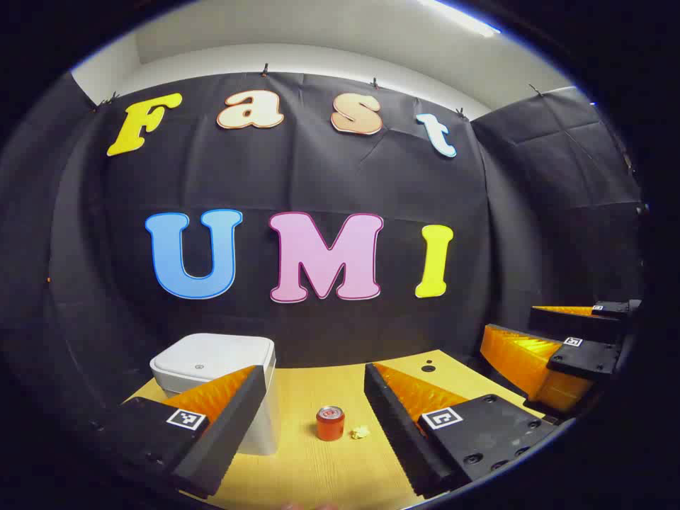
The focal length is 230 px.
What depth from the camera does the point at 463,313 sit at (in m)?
0.864

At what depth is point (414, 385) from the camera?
10.7 centimetres

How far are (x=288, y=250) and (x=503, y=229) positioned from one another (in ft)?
2.998

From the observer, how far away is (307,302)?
71.0 cm

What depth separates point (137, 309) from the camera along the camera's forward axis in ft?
1.814

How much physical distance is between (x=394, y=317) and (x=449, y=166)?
71.8 centimetres

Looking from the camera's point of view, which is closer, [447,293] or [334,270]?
[334,270]

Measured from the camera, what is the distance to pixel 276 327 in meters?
0.696

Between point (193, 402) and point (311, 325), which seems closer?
point (193, 402)

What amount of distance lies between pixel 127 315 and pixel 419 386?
959 mm

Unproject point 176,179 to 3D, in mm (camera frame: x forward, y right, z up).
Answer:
(554, -519, 287)

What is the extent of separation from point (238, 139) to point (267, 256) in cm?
46.3

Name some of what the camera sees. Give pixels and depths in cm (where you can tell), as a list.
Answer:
- white desktop garbage bin [214,361]: 31.2 cm
- pale wooden worktop [315,468]
- cloth wall [301,178]: 66.6 cm
- red pop can [329,423]: 37.5 cm

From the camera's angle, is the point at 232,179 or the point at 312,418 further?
the point at 232,179

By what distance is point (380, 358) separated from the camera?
811 mm

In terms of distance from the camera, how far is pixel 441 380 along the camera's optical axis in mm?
640

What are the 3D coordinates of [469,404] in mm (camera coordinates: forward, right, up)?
(70, 63, -76)

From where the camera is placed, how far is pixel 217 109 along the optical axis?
56.5 cm
